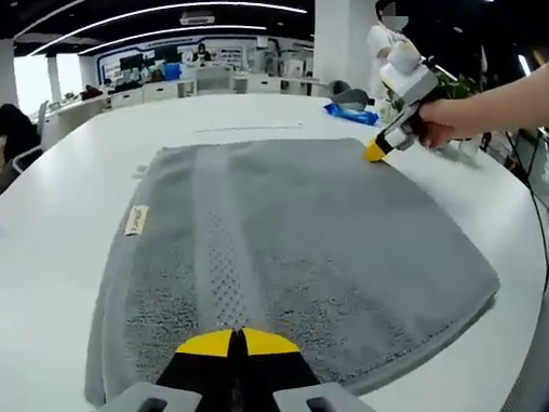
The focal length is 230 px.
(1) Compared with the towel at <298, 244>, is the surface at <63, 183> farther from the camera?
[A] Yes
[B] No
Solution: A
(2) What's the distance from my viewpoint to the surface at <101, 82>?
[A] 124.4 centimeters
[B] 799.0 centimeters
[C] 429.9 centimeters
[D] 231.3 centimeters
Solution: C
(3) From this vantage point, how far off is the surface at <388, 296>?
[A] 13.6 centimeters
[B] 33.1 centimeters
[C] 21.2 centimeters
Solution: A
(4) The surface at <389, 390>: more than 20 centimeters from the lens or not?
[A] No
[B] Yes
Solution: A
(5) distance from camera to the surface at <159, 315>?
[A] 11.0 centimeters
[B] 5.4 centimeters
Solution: A
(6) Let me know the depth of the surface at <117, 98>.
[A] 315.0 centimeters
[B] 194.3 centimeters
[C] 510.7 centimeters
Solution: B
